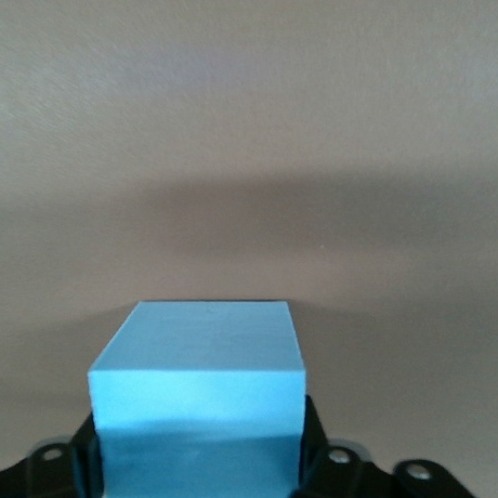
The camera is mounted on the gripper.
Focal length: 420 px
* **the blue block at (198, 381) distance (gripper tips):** 5.2 centimeters
